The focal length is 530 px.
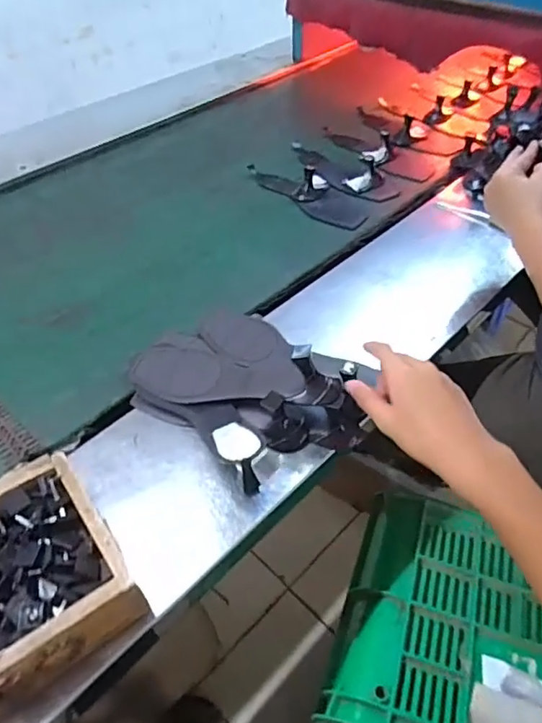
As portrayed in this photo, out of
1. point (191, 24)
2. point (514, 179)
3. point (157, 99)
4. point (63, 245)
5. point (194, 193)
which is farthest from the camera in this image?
point (191, 24)

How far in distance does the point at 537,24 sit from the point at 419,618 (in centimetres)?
101.3

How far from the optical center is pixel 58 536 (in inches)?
17.39

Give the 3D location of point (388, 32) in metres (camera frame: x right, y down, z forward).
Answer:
(0.257, -0.715, 1.163)

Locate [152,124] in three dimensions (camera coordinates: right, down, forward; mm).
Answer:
(-249, -498, 1122)

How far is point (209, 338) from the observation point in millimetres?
670

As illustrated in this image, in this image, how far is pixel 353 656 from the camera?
63.1 centimetres

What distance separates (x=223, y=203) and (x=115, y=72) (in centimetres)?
138.0

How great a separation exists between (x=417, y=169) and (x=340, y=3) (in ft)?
1.641

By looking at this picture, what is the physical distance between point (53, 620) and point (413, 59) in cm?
122.8

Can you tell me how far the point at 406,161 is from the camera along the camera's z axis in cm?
100.7

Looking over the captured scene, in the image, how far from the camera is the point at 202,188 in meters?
0.976

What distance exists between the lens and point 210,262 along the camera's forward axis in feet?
2.671

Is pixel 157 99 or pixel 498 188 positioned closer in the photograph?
pixel 498 188

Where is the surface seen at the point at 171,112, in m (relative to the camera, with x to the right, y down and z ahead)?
(-0.216, -0.539, 1.155)

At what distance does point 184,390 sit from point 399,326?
29.3cm

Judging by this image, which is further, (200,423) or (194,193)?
(194,193)

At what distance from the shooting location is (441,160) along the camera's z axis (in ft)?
3.274

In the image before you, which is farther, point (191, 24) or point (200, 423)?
point (191, 24)

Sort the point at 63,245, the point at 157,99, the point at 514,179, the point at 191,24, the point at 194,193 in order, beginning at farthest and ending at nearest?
the point at 191,24, the point at 157,99, the point at 194,193, the point at 63,245, the point at 514,179

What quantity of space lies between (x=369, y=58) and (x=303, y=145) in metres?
0.332

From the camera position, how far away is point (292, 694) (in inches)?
42.08

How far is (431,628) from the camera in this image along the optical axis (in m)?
0.647
